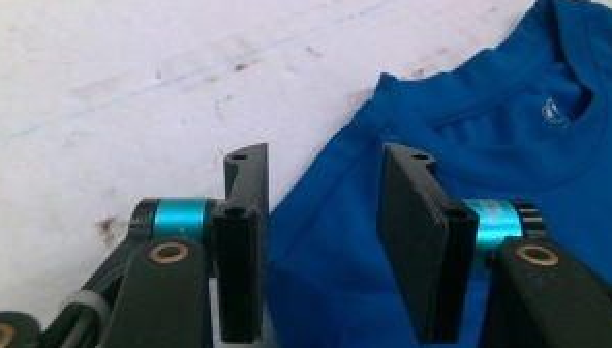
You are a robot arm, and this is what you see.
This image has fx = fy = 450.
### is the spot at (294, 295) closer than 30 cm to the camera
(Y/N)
Y

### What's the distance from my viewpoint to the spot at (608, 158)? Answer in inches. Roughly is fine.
It's about 7 in away.

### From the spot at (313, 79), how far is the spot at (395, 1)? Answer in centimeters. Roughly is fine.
7 cm or so.

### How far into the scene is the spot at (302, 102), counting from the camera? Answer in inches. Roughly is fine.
Maybe 6 in.

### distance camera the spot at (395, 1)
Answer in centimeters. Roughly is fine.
About 22 cm from the camera.

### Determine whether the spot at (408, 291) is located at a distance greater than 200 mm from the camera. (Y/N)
N

